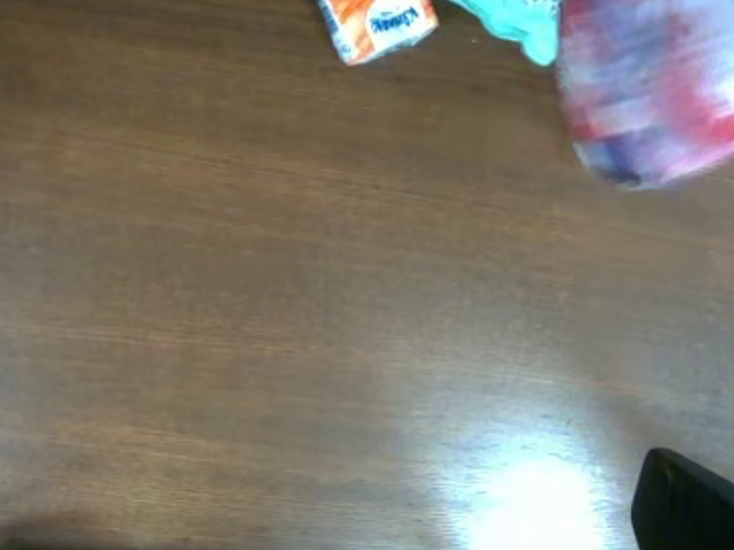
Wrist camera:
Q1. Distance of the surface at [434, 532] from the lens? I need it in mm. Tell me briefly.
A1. Its depth is about 429mm.

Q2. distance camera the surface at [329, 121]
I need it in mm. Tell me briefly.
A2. Looks like 375mm.

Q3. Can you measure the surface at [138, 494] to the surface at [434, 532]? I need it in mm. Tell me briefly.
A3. Around 188mm.

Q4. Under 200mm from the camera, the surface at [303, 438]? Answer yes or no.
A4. no

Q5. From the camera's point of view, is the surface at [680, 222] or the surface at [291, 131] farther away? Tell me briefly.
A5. The surface at [680, 222] is the farther one.

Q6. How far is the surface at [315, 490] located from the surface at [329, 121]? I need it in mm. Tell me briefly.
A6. About 224mm, straight-line.

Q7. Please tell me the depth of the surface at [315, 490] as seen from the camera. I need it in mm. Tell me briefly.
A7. It's roughly 407mm from the lens.

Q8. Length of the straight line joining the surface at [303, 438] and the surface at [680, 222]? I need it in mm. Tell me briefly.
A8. roughly 277mm

